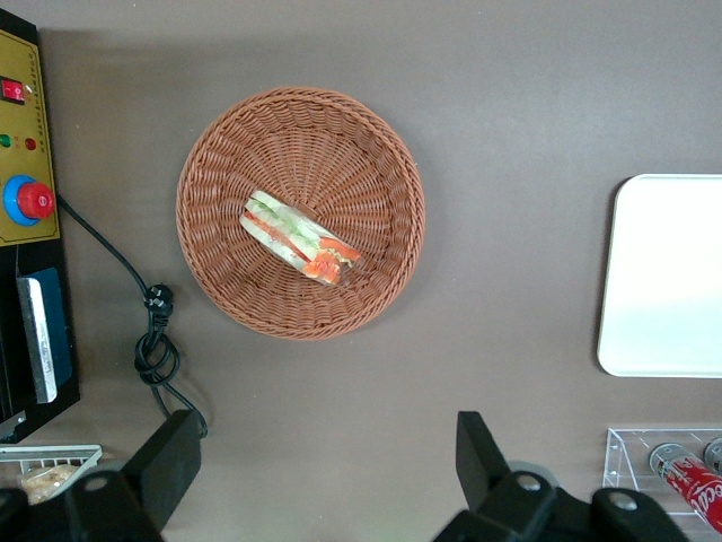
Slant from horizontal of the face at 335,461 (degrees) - 0°
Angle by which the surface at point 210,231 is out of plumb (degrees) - 33°
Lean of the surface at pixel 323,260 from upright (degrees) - 21°
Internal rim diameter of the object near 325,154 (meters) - 0.273 metres
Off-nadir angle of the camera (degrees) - 11°
